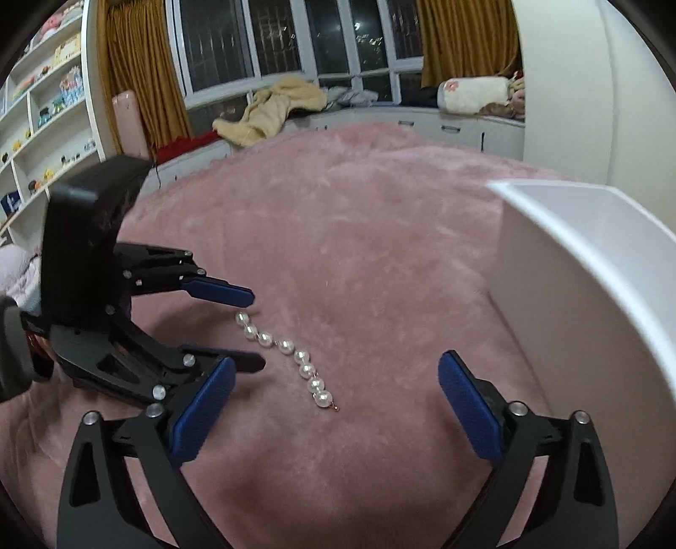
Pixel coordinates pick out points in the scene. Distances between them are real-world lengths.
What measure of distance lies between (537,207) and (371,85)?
284.7cm

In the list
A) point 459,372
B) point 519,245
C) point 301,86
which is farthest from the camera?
point 301,86

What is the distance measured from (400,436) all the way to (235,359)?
104mm

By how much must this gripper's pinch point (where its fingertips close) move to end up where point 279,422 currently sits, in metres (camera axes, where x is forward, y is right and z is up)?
(0.015, -0.038, -0.053)

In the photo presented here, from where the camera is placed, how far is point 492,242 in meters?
0.239

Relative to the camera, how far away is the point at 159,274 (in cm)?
15.6

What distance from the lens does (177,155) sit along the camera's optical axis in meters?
1.257

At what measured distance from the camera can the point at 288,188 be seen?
388mm

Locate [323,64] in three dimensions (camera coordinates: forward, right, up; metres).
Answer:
(1.959, -0.161, 2.197)

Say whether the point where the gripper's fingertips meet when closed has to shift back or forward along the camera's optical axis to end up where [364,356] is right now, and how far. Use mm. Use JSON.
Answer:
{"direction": "forward", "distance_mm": 42}

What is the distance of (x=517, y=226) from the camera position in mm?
130

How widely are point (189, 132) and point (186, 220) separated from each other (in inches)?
69.34

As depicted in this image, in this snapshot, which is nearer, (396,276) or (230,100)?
(396,276)

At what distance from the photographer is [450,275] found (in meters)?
0.213

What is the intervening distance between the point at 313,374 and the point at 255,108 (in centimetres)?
216.7

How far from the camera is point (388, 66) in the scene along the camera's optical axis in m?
1.808

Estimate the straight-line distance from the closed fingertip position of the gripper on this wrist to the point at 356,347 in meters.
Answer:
0.051

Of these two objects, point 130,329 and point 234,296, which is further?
point 234,296

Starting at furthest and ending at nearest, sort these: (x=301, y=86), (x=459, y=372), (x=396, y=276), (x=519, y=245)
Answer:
(x=301, y=86) → (x=396, y=276) → (x=519, y=245) → (x=459, y=372)

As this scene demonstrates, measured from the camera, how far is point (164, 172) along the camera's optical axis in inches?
47.31

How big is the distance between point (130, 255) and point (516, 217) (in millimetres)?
267

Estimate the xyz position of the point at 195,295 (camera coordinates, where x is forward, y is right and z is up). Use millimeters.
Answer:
(184, -114, -12)

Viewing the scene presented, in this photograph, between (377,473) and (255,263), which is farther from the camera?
(255,263)

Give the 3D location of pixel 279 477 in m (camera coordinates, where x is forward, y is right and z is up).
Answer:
(0.114, -0.034, -0.113)

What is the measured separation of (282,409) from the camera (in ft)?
0.497

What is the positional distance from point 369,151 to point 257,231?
370 mm

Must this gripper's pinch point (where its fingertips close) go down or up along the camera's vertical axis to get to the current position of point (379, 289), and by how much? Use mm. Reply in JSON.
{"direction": "up", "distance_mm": 29}
